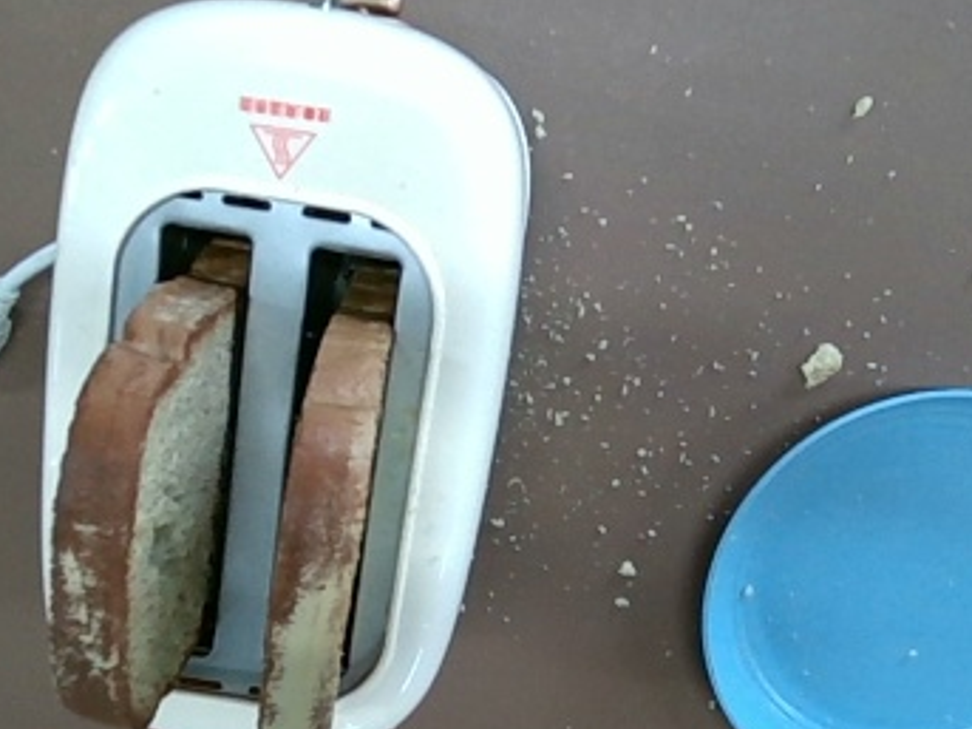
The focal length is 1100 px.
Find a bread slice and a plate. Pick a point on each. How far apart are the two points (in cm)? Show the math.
Bread slice: at (140, 497), depth ≈ 24.8 cm
Plate: at (933, 597), depth ≈ 48.8 cm
Offset across the image ≈ 28.5 cm
Depth offset = 48.8 - 24.8 = 24.0 cm
Straight-line distance = √(offset across the image² + depth offset²) = √(28.5² + 24.0²) = 37.3 cm
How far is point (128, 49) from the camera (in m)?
0.282
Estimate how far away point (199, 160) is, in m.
0.287
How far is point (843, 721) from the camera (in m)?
0.506
